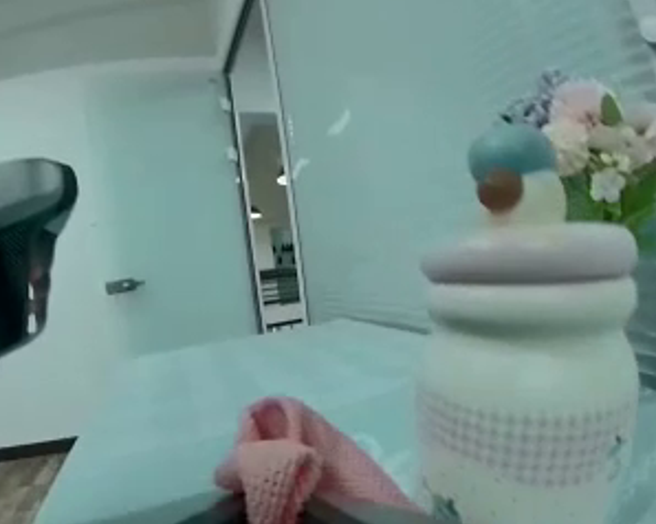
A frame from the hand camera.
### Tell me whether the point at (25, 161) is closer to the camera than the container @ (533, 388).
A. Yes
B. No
B

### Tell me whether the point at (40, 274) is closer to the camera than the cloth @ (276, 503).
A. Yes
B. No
B

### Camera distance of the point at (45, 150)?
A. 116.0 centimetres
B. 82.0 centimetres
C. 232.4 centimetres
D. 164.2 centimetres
D

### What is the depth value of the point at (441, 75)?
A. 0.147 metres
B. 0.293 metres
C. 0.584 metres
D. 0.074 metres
C

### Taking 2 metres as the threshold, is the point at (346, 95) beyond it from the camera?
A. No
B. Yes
A

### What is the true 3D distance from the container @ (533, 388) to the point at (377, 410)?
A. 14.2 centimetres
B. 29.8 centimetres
B

